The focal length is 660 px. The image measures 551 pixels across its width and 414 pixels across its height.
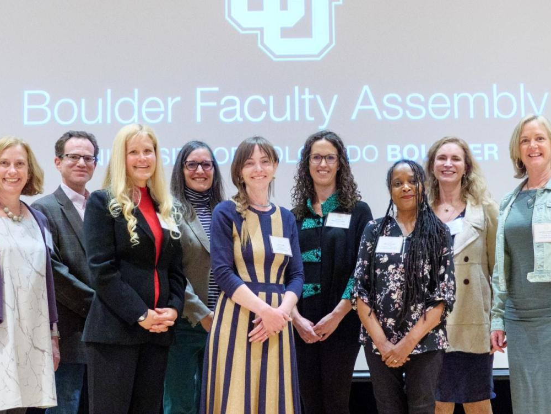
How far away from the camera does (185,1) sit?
13.9 ft

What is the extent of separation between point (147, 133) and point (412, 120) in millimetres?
1981

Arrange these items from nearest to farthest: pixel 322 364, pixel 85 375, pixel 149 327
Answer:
pixel 149 327 → pixel 322 364 → pixel 85 375

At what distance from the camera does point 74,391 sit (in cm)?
320

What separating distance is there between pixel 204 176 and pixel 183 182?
0.38ft

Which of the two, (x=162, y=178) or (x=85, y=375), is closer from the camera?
(x=162, y=178)

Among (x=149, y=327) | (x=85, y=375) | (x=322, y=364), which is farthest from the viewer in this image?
(x=85, y=375)

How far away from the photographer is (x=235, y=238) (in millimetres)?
2701

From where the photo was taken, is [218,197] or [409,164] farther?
[218,197]

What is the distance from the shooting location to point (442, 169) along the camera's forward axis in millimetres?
3192

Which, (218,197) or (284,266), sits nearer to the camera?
(284,266)

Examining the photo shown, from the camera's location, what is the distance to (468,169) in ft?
10.6

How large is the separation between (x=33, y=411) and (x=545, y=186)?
319 centimetres

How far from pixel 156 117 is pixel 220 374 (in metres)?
2.06

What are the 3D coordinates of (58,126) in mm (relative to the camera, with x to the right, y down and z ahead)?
(-1363, -507, 4193)

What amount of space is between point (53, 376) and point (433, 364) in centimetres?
155

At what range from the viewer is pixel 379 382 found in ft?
8.64

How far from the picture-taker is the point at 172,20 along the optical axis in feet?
13.8

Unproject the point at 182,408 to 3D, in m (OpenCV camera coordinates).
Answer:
(-0.42, 0.92, 3.03)

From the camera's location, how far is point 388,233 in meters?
2.75

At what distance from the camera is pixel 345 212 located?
123 inches

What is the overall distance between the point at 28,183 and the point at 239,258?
3.17 ft

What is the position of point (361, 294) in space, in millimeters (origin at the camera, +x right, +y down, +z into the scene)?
(355, 359, 2692)
